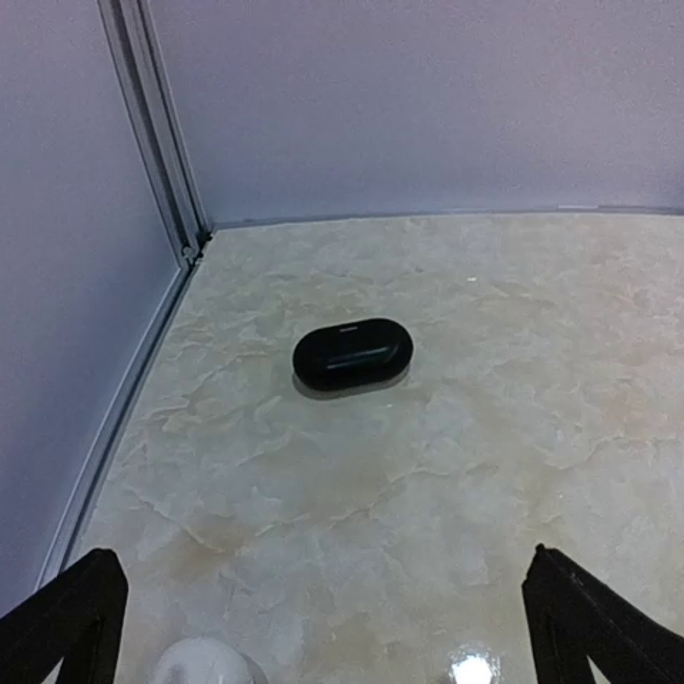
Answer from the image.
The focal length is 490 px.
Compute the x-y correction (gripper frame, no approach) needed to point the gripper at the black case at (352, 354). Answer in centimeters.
right: 1.5, then down: 3.2
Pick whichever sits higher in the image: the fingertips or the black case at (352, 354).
the black case at (352, 354)
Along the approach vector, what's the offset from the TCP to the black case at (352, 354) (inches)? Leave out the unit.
6.7
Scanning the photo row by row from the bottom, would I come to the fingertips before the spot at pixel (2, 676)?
no
